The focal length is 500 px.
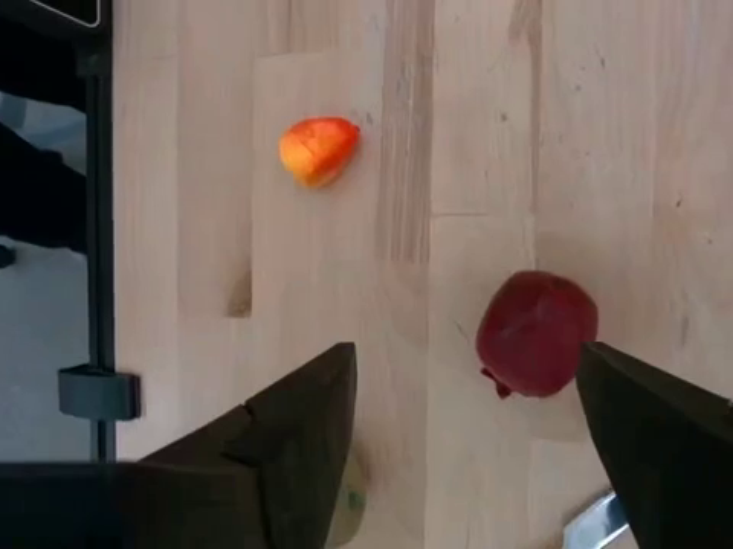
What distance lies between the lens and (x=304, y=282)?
0.248 metres

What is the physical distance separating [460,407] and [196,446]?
0.569 ft

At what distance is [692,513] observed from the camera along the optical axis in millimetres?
63

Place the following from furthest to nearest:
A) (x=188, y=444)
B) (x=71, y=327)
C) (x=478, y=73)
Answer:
(x=71, y=327), (x=478, y=73), (x=188, y=444)

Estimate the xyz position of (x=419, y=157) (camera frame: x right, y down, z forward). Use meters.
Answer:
(0.025, -0.053, 0.224)

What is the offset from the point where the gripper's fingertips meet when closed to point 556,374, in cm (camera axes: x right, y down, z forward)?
(4.5, 1.7, 6.1)

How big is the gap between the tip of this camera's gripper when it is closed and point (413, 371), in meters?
0.124

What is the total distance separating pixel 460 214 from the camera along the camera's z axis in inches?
8.56

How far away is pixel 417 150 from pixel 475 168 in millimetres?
28

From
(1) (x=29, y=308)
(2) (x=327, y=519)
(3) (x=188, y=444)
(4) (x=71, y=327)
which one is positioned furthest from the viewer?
(1) (x=29, y=308)

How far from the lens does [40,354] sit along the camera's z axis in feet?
4.580

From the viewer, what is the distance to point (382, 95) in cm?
22.9

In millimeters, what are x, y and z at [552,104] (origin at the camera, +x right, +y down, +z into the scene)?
(79, -72, 201)

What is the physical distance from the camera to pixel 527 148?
205mm

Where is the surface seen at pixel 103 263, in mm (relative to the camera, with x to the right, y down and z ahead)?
(-149, -7, 297)

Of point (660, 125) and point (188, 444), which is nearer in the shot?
point (188, 444)

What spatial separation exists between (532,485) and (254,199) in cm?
19.1

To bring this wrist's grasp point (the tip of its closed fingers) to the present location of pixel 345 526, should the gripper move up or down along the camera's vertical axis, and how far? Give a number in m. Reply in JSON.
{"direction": "down", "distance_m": 0.091}

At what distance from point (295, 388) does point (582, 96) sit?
7.04 inches

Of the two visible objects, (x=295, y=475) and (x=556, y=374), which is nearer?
(x=295, y=475)

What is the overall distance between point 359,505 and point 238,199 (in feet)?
0.527

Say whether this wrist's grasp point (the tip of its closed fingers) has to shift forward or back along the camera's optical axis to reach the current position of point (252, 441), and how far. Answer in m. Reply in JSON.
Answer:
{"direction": "back", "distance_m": 0.043}

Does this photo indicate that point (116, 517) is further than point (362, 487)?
No

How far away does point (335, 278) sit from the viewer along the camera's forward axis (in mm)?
242

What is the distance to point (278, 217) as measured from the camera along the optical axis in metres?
0.253

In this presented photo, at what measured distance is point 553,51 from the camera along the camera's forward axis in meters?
0.200
